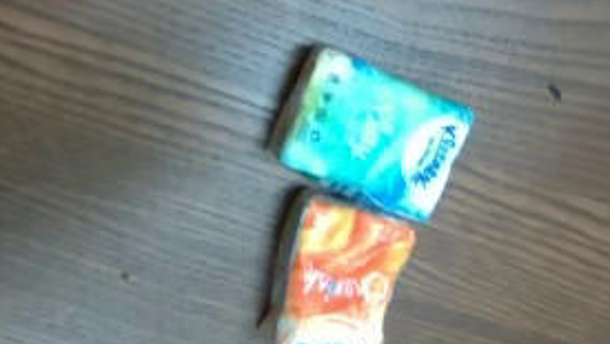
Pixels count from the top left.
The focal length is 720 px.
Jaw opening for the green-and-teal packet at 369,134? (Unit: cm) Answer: 5.3 cm.
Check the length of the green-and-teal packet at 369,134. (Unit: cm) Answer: 7.5 cm.
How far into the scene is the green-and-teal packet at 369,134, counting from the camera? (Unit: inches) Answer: 11.9 in.
